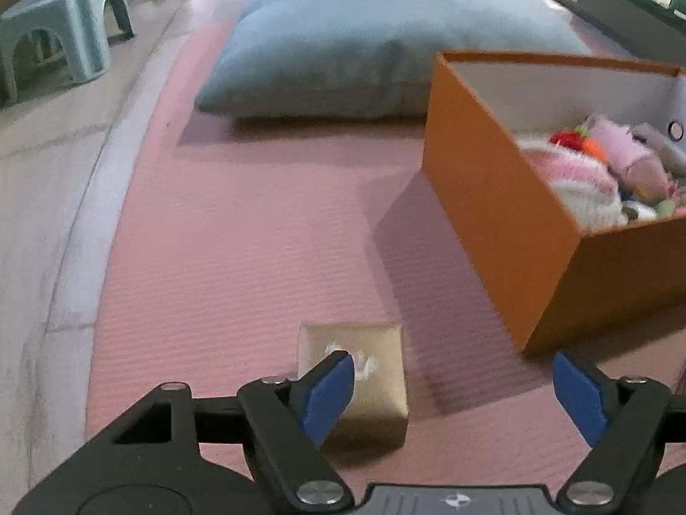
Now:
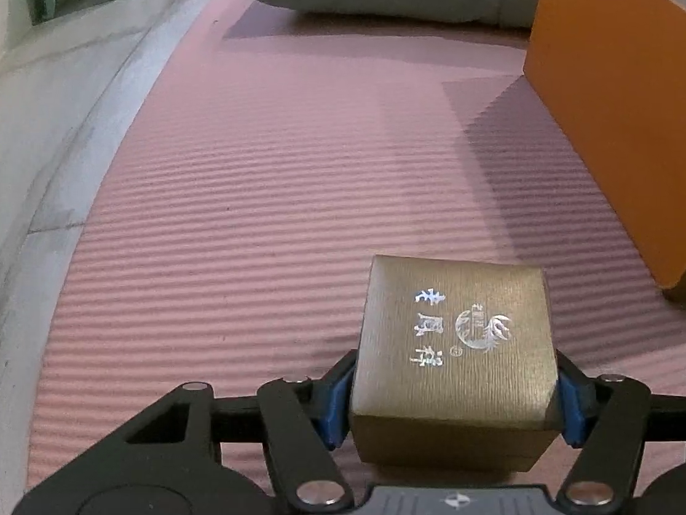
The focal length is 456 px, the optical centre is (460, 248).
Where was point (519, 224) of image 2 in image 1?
[412, 307]
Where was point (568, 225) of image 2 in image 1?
[449, 304]
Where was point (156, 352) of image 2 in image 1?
hidden
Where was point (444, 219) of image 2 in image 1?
[357, 309]
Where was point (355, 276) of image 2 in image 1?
[298, 357]
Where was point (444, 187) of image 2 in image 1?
[357, 282]
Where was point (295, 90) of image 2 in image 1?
[241, 200]
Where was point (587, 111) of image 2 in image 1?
[464, 210]
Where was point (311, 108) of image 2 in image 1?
[255, 218]
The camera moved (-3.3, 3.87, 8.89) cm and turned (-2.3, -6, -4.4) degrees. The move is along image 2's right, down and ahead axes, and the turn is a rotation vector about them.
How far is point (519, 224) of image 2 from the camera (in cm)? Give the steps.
Match in image 1: (412, 307)
Lens distortion: small
With the camera's turn undone = (412, 307) rotated by (2.3, 6, 4.4) degrees = (456, 286)
Shift in x = 456 - 519 = -63 px
Pixels from centre = 456 - 460 = -4 px
Depth = (focal length * move right - pixels from centre * move ahead) / shift = (456 * (-3.3) - (-4) * 8.89) / (-63) = (-1504.8 - (-35.56)) / (-63) = -1469.24 / (-63) = 23.3 cm
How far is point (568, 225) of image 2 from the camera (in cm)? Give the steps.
Match in image 1: (449, 304)
Lens distortion: small
With the camera's turn undone = (449, 304) rotated by (2.3, 6, 4.4) degrees = (493, 286)
Shift in x = 493 - 568 = -75 px
Pixels from centre = 493 - 460 = 33 px
Depth = (focal length * move right - pixels from centre * move ahead) / shift = (456 * (-3.3) - 33 * 8.89) / (-75) = (-1504.8 - 293.37) / (-75) = -1798.17 / (-75) = 24.0 cm
